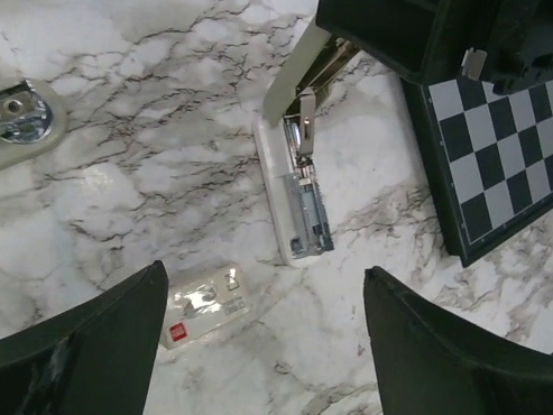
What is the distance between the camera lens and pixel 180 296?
24.0 cm

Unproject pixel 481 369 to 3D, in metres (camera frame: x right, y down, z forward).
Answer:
(0.030, 0.024, 0.063)

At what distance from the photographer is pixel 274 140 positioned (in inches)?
10.99

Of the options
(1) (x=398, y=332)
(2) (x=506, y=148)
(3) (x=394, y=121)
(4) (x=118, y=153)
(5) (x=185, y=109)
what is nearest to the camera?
(1) (x=398, y=332)

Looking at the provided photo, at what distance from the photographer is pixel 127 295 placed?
11.3 centimetres

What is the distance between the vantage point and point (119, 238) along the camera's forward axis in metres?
0.24

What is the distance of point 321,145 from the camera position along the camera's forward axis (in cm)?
31.7

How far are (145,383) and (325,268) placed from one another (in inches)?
7.90

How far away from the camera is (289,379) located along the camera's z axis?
0.29 m

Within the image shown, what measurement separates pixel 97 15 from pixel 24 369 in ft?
0.74

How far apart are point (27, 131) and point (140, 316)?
0.14 m

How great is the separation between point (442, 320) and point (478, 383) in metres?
0.03

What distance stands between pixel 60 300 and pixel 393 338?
182mm

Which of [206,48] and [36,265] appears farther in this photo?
[206,48]

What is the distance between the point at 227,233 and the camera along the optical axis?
27.4 cm

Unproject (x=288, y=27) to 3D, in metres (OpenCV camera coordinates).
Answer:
(0.009, -0.125, 0.309)

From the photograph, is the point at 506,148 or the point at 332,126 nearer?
the point at 332,126

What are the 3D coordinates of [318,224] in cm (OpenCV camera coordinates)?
(2.6, 1.1, 27.5)

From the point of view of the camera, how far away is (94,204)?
0.771 ft

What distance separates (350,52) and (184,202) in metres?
0.12

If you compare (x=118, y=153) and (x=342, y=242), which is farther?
(x=342, y=242)

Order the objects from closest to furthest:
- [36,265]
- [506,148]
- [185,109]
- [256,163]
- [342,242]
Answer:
[36,265], [185,109], [256,163], [342,242], [506,148]

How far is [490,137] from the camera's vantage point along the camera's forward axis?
0.39 metres
